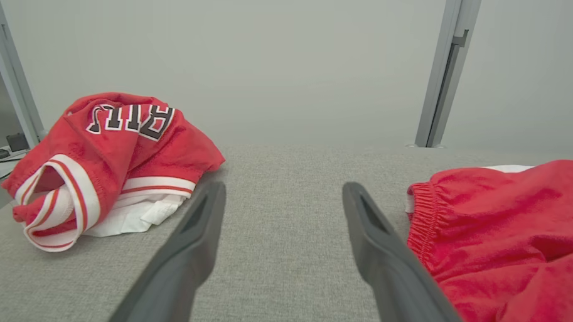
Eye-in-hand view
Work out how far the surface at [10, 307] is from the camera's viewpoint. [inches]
8.2
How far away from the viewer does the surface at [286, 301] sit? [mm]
208
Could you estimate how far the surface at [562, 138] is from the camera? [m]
0.692
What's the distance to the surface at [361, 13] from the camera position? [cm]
61.7
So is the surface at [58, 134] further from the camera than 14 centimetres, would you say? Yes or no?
Yes
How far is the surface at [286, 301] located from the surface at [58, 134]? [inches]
10.0
